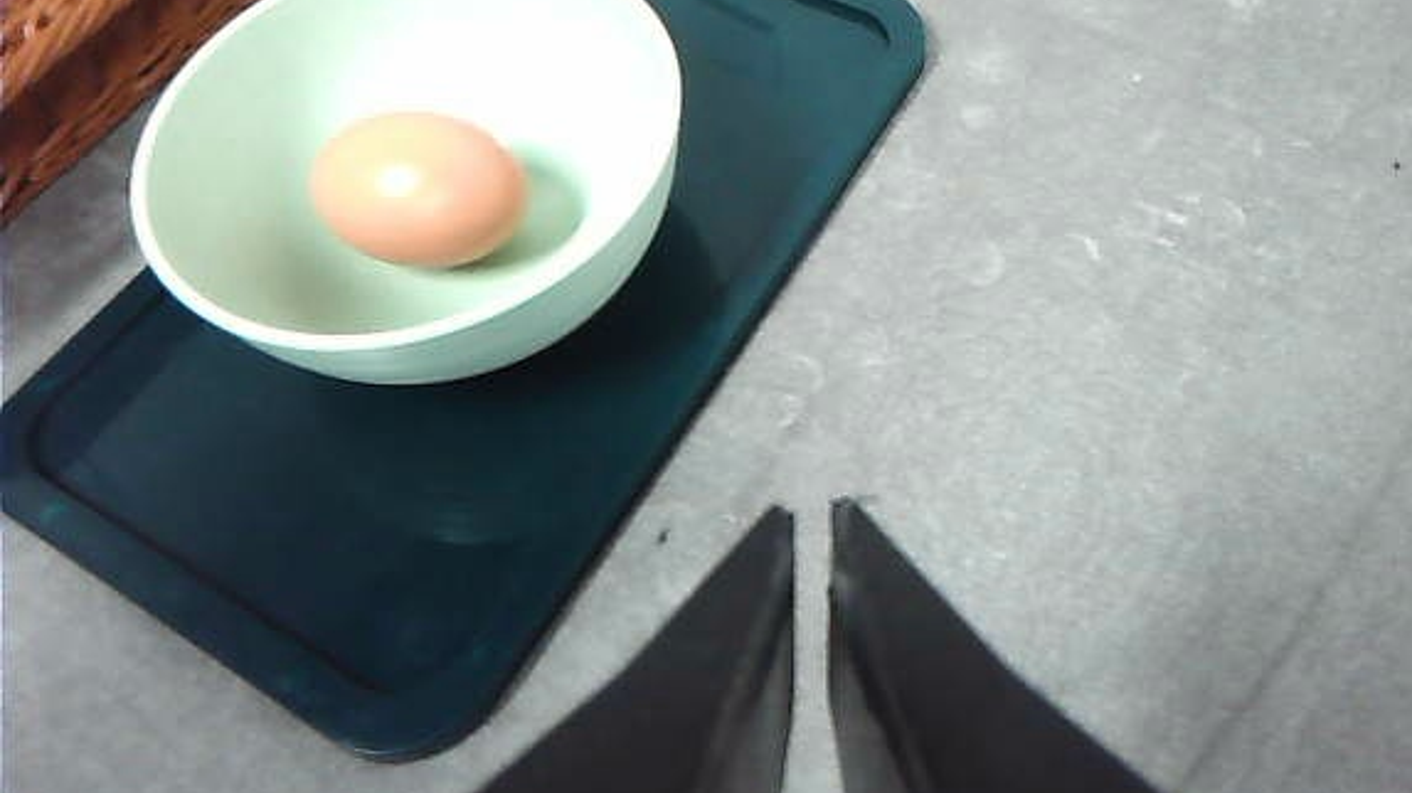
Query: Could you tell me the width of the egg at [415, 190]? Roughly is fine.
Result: From the image, the width of the egg at [415, 190] is estimated at 54 millimeters.
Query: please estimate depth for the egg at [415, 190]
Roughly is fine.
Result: The egg at [415, 190] lies at roughly 281 millimeters from the camera.
